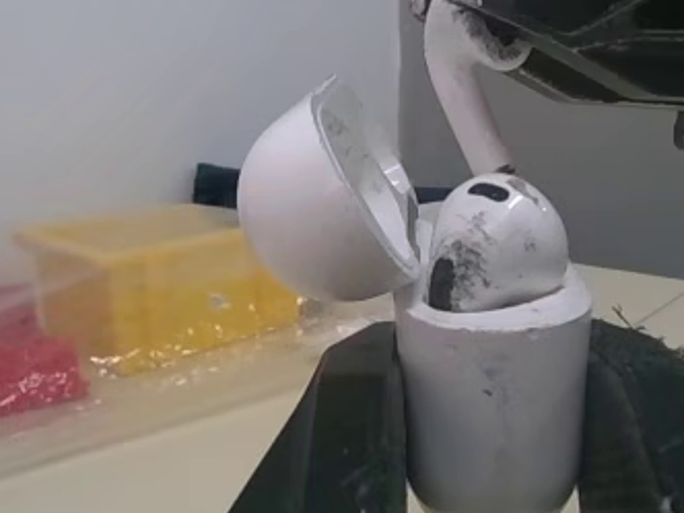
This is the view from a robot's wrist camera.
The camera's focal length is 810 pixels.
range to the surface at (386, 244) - 0.079 m
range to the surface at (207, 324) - 0.520 m
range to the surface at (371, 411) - 0.074 m
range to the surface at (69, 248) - 0.520 m
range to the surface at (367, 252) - 0.079 m
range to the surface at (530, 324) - 0.074 m
